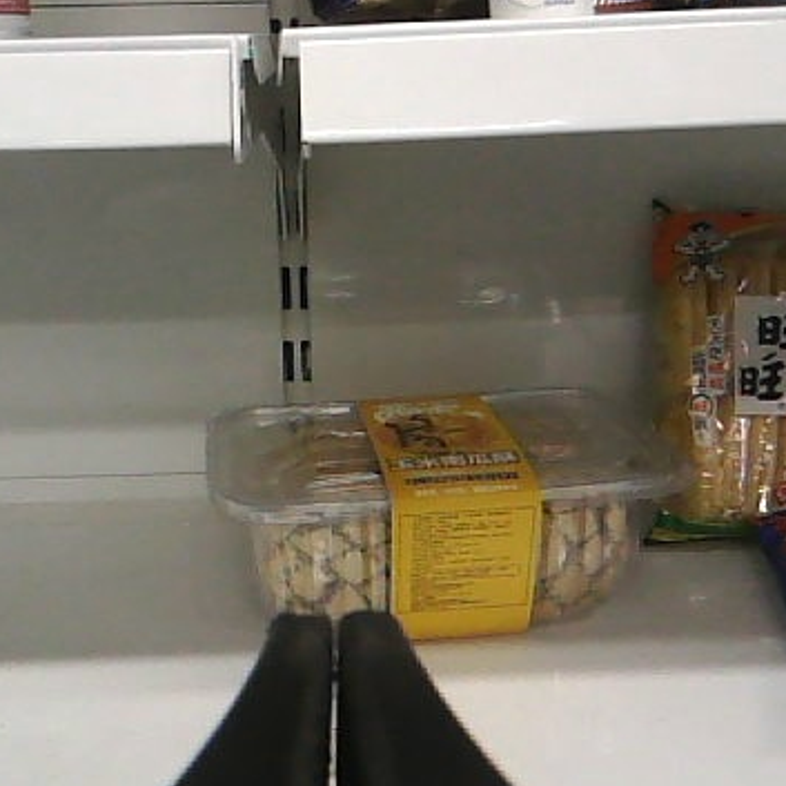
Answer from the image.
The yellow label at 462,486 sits 52.0 centimetres from the camera.
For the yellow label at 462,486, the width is 7.1 centimetres.
